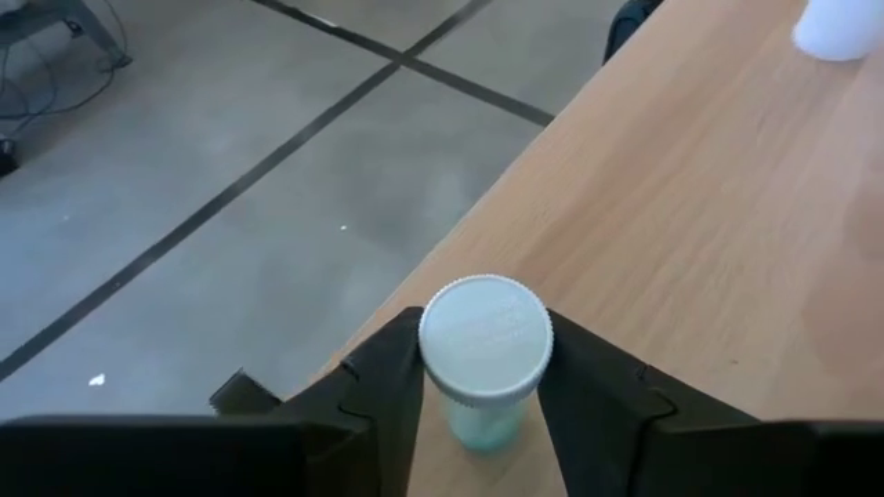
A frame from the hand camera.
how do i move the hand so it points straight at the small white bottle seen at (839, 28), left/right and up/down
Tell me briefly.
Approximately 6.4 in right and 3.2 in up.

How far does the white cap seen at (486, 325) sit from the gripper fingertips? Tell me briefly.
0.9 in.

